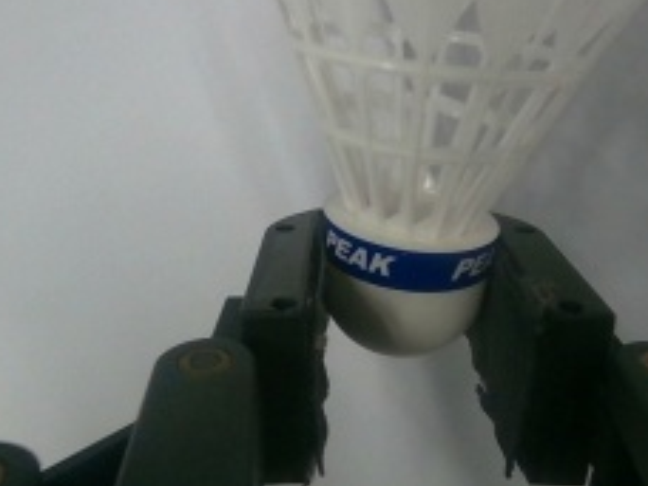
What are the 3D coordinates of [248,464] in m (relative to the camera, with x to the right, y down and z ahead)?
(-0.006, 0.019, 0.053)

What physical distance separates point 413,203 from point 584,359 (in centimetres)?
2.6

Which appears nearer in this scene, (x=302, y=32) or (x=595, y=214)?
(x=302, y=32)

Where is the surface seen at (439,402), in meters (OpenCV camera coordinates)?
(0.025, 0.035, 0.136)

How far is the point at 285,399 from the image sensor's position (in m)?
0.07

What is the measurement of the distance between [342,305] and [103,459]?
33 millimetres

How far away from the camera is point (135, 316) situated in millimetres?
141

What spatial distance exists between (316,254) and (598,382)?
38mm

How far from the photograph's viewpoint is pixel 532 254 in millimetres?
81

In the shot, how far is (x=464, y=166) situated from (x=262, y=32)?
0.248ft

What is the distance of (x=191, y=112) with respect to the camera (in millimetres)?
131

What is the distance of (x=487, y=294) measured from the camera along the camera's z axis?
0.275 feet

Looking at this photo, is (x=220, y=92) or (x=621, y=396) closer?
(x=621, y=396)

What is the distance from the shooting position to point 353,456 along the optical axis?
14.2cm

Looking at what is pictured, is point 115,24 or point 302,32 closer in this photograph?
point 302,32

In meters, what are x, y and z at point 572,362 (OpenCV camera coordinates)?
(0.028, 0.013, 0.069)

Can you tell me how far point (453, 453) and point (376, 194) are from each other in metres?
0.09

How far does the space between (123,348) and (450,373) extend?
2.92 inches

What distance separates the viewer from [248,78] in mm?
128

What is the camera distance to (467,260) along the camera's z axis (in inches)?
2.83

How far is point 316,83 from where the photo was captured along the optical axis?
0.210 ft
